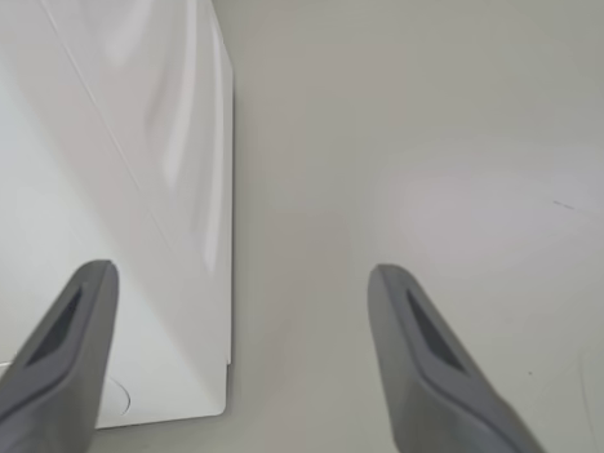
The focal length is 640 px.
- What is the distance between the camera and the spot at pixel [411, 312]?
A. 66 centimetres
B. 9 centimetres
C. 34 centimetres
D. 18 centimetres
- B
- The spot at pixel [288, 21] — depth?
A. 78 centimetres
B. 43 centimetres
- A
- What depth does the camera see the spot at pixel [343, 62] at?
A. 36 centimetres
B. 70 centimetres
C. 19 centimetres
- B
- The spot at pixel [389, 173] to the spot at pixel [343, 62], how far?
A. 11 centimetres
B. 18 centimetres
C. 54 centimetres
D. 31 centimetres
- B
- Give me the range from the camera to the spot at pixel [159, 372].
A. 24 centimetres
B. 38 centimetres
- B
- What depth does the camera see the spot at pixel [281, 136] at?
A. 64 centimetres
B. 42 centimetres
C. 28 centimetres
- A
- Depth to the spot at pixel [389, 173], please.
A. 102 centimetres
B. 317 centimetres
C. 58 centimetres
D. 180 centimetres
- C
